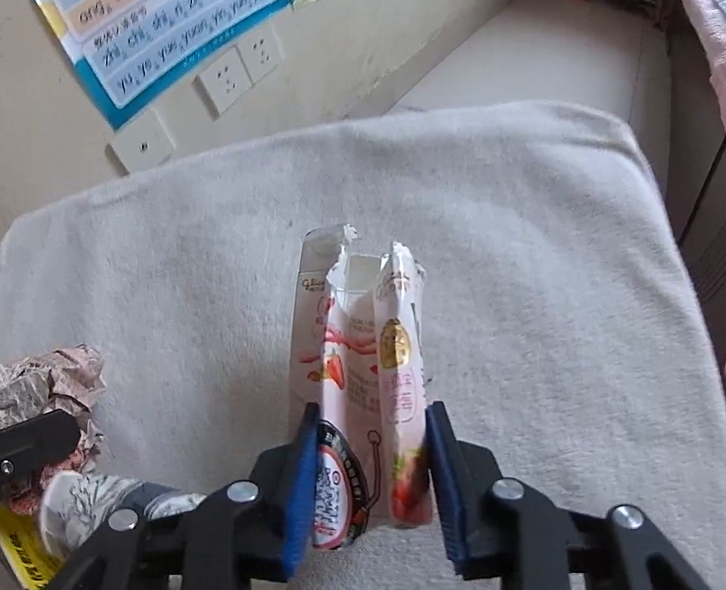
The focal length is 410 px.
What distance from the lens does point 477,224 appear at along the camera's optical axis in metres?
0.185

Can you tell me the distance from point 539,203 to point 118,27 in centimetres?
54.8

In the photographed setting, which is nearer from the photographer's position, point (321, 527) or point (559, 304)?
point (321, 527)

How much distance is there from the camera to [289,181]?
224 millimetres

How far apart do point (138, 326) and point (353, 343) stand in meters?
0.141

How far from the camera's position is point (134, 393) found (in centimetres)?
17.3

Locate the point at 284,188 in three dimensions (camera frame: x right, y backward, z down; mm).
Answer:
(-45, -222, -61)

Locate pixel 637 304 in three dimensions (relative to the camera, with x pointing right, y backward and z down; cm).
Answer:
(12.1, -14.9, 0.3)

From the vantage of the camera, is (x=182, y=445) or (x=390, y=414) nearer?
(x=390, y=414)

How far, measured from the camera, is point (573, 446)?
0.418 ft

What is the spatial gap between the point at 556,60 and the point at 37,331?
4.627 feet

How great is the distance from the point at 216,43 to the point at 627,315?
0.646 metres

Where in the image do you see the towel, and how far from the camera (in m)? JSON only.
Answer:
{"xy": [510, 261], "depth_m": 0.172}

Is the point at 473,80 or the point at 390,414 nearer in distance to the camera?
the point at 390,414

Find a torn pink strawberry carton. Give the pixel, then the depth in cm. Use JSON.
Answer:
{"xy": [364, 361], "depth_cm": 11.4}

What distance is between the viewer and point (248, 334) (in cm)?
17.8

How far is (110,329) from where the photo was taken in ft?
0.645

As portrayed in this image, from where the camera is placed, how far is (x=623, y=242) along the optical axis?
166 mm

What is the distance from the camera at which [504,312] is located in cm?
16.0
